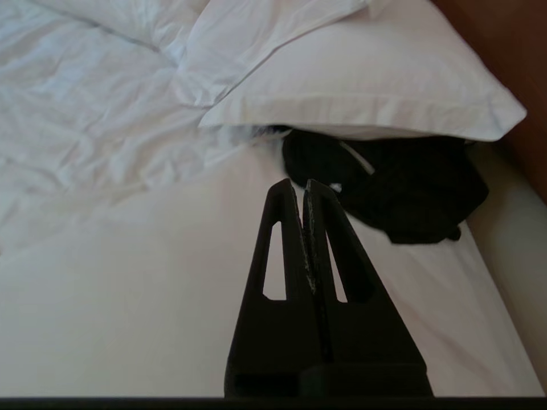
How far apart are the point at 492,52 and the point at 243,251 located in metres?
0.844

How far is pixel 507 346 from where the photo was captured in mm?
546

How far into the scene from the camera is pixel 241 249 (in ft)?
0.823

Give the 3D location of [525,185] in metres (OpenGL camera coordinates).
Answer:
(0.486, 0.038, -0.699)

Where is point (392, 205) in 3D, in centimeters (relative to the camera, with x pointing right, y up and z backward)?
(20.5, -0.1, -62.9)

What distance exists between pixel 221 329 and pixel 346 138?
0.493 meters

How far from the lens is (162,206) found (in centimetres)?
27.5

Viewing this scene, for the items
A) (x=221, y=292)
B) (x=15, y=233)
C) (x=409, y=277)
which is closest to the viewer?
(x=221, y=292)

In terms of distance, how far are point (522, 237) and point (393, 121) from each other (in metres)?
0.349

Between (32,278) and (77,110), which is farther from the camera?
(77,110)

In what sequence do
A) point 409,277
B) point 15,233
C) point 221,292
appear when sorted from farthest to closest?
1. point 409,277
2. point 15,233
3. point 221,292

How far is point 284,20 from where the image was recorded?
602 mm

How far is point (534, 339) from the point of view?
59.0cm

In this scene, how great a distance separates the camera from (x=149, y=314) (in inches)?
8.09

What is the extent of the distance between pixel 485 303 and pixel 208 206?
53.0cm

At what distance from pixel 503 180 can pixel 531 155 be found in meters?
0.082

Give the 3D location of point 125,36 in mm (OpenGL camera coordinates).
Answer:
(-316, 359, -777)

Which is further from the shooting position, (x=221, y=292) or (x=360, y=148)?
(x=360, y=148)

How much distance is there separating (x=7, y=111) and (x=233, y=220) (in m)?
0.477

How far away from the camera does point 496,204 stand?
73.8 cm

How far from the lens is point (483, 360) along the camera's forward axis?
1.647ft

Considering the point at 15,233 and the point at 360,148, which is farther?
the point at 360,148

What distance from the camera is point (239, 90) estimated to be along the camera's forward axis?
22.68 inches
